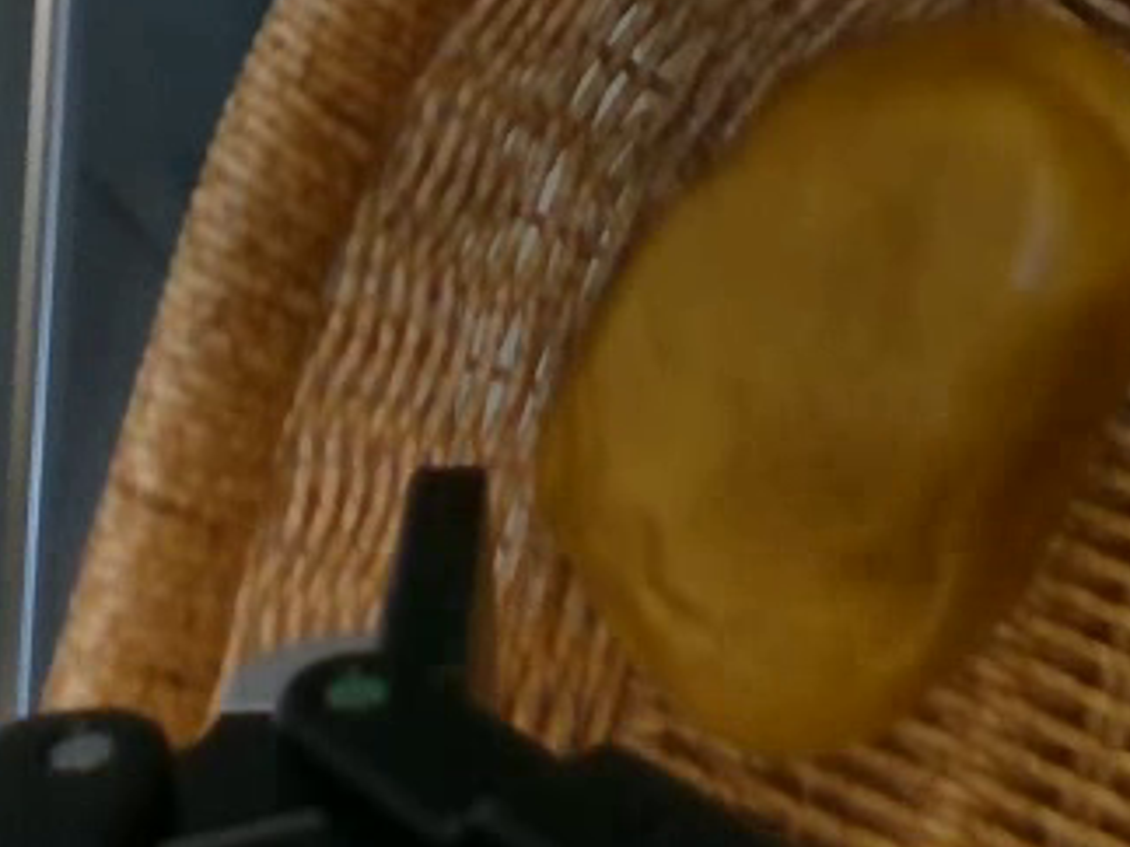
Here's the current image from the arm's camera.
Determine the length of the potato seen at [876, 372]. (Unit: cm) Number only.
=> 8.7
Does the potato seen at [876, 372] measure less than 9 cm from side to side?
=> Yes.
